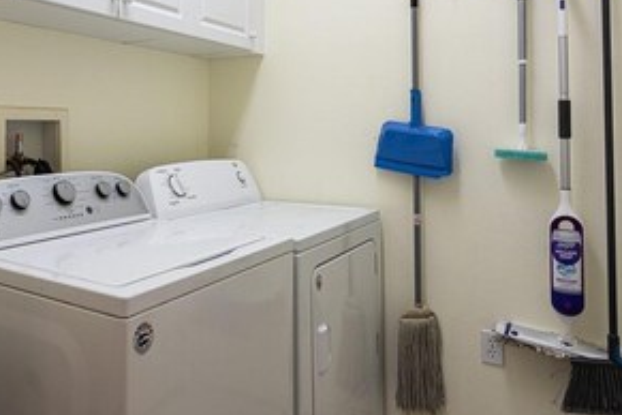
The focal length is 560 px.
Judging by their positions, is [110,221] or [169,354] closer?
[169,354]

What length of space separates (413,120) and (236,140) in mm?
796

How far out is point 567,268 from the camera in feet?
6.56

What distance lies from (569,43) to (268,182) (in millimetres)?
1223

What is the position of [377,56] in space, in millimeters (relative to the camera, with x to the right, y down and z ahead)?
(245, -605, 2248)

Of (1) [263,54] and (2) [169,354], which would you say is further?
(1) [263,54]

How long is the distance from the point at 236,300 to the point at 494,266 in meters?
1.17

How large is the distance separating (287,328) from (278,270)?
17cm

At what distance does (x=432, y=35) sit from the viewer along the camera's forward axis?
2162 millimetres

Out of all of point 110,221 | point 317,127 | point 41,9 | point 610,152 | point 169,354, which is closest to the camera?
point 169,354

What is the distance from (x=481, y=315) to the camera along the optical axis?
2.24 m

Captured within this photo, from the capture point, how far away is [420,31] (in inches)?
85.6

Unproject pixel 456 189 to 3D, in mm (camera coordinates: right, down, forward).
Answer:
(501, -86, 2217)

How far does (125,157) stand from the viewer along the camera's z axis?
2.06m

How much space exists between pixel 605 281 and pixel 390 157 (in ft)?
2.49

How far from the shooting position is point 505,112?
2.11m

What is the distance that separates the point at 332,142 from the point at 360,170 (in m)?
0.16

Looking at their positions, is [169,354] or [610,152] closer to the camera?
[169,354]

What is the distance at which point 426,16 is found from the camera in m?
2.16

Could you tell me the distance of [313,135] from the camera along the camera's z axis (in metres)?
2.39

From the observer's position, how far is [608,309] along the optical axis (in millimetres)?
2062

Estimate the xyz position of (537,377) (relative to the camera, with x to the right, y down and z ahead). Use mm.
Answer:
(722, 544, 2213)

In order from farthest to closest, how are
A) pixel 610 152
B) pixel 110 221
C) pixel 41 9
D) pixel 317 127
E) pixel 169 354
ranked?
pixel 317 127 > pixel 610 152 > pixel 110 221 > pixel 41 9 > pixel 169 354
